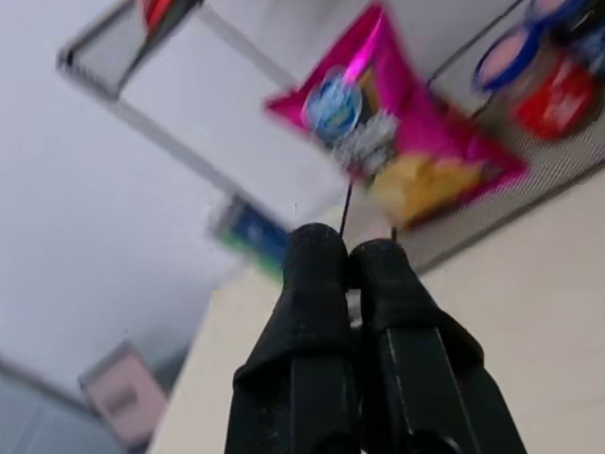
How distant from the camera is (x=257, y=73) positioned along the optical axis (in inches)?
25.05

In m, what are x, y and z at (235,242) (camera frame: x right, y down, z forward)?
(-0.078, 0.018, 0.601)

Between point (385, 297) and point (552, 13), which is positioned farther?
point (552, 13)

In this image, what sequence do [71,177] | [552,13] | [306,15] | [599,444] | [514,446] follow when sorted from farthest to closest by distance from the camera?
[71,177]
[306,15]
[552,13]
[599,444]
[514,446]

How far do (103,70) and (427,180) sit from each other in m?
0.277

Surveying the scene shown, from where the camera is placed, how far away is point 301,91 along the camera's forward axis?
45.2cm

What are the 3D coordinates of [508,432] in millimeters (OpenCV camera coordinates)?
(24, 24, 62)

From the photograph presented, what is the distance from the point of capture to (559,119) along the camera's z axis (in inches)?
15.73

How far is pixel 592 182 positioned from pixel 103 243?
80.8 centimetres

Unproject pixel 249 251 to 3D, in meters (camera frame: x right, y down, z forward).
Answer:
(-0.061, 0.029, 0.606)

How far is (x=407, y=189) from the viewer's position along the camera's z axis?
45.4 cm

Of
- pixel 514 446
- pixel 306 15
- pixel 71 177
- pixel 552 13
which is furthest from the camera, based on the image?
pixel 71 177

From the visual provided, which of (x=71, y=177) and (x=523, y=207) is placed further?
(x=71, y=177)

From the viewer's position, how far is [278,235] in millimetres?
605

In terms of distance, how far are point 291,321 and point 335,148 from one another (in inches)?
15.36

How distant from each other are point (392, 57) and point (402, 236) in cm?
19.2

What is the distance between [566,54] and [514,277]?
6.83 inches

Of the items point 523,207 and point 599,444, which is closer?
point 599,444

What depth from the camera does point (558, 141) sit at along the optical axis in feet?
1.379

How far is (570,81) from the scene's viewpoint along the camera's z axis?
1.283 ft

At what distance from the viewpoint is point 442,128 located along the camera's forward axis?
42.2 cm

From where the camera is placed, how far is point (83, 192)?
0.856 m

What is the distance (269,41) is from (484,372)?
59.4 centimetres
